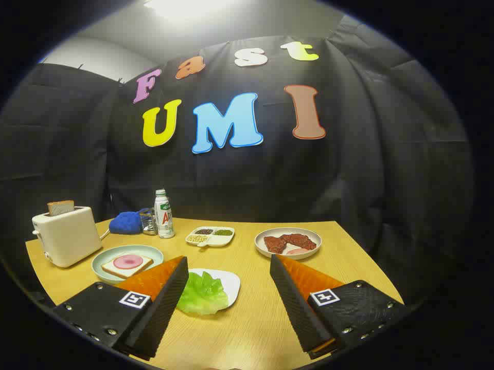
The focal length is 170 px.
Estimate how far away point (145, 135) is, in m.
0.921
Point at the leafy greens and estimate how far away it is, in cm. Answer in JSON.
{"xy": [204, 294], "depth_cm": 22.6}
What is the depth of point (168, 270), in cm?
11.1
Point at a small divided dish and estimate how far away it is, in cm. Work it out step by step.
Location: (210, 237)
Endpoints: (186, 236), (233, 236)
Size in pixels = 233 - 186 = 47 px
True size ~ 16.5 cm
Depth = focal length * true size / size in pixels = 170 * 16.5 / 47 = 59.7 cm
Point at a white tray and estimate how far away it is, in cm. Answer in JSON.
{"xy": [229, 283], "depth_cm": 30.3}
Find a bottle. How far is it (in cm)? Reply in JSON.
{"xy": [163, 215], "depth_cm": 57.3}
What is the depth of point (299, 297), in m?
0.073
